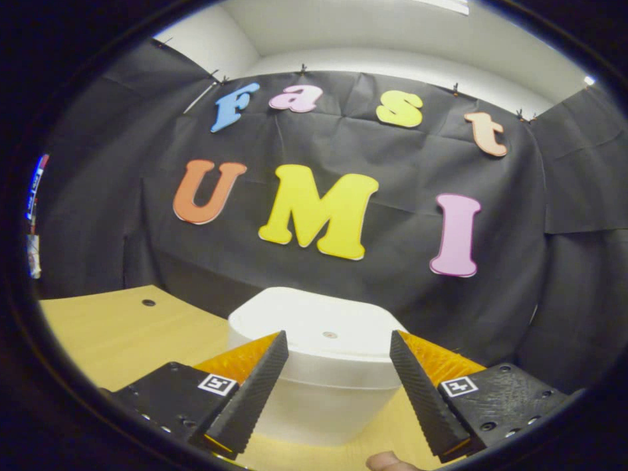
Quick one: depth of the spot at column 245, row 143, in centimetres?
77.8 centimetres.
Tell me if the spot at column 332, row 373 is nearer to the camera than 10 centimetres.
No.
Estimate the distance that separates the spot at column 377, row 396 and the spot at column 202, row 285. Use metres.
0.738 metres.
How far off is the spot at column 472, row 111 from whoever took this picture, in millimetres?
595 millimetres.
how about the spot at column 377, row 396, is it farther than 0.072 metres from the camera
Yes.
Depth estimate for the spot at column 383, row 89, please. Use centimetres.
73.0 centimetres.
